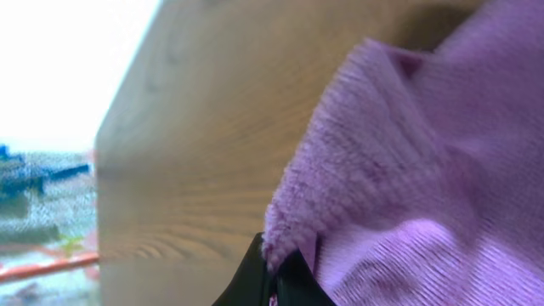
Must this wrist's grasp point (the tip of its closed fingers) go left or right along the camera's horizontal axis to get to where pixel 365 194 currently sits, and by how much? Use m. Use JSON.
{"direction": "right", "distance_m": 0.045}

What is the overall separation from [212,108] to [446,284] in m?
0.22

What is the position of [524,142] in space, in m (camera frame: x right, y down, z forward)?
(0.088, -0.003, 0.094)

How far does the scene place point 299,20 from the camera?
179 mm

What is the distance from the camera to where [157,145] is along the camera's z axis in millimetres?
385

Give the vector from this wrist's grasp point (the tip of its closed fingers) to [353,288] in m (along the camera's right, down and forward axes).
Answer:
(0.041, 0.032, 0.039)

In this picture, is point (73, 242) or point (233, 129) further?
point (73, 242)

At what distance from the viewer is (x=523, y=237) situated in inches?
3.71

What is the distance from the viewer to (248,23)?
22.2cm

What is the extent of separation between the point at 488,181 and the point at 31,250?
3.679ft

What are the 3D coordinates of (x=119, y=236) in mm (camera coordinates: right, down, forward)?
(-305, 172, 556)

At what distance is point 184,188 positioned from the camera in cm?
31.4

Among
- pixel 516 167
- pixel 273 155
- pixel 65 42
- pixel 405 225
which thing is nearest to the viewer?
pixel 516 167

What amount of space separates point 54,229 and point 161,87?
2.627ft

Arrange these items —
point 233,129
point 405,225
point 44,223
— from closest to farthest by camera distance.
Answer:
point 405,225 → point 233,129 → point 44,223

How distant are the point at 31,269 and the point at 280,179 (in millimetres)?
1013

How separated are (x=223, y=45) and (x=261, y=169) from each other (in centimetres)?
12.5

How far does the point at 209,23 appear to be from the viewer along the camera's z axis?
0.27 meters

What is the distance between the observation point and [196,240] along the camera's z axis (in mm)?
287

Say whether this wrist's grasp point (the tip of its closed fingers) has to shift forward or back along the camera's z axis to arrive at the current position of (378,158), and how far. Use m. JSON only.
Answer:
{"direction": "forward", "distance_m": 0.031}

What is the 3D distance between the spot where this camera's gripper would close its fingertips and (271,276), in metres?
0.03

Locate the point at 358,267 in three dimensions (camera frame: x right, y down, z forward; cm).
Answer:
(4.3, 5.6, 13.3)

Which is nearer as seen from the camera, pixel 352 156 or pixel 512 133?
pixel 512 133

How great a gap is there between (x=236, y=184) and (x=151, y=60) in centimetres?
28.5

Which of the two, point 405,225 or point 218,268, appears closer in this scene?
point 405,225

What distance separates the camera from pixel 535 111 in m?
0.09

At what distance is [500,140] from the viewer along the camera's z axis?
0.10 m
